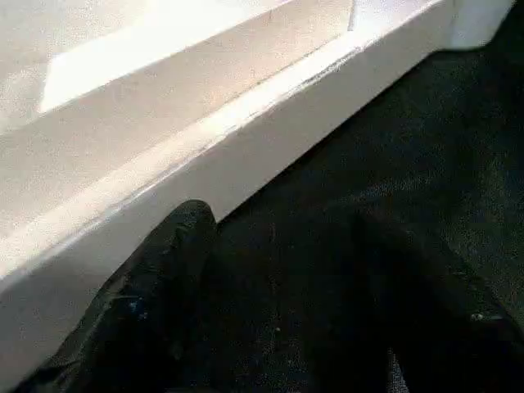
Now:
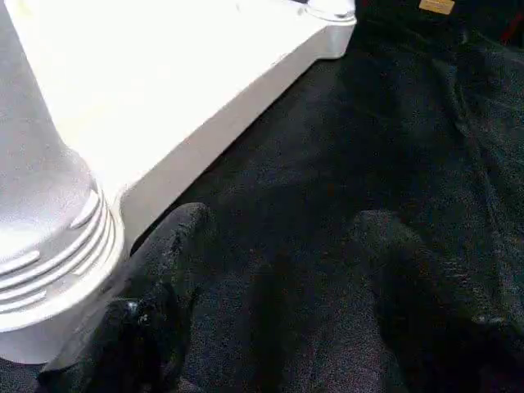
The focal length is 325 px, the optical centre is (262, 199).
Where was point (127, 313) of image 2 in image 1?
on the gripper
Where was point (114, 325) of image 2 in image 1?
on the gripper
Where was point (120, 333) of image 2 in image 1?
on the gripper
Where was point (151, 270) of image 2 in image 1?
on the gripper
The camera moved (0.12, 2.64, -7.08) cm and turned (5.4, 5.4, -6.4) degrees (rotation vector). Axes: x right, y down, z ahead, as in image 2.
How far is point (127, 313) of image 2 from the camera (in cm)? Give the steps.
Match in image 1: it moves with the camera, so can't triangulate
Depth ≈ 6.6 cm
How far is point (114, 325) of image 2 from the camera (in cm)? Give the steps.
Match in image 1: it moves with the camera, so can't triangulate
Depth ≈ 6.4 cm
